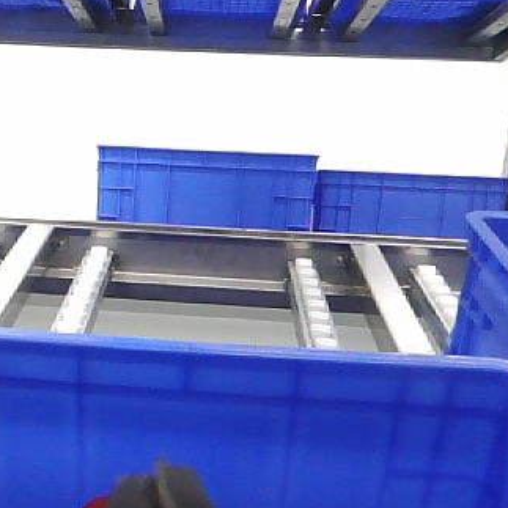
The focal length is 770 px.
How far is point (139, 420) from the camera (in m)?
0.494
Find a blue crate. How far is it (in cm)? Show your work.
Position in the image: (148, 186)
Edge pixels: (99, 183), (313, 193)
Size in the image = sqrt((313 - 99)^2 + (193 - 183)^2) = 214 px
Physical size ≈ 38.3 cm
Depth = focal length * physical size / size in the image = 770 * 38.3 / 214 = 137.8 cm
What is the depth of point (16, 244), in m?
1.030
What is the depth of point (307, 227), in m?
1.387
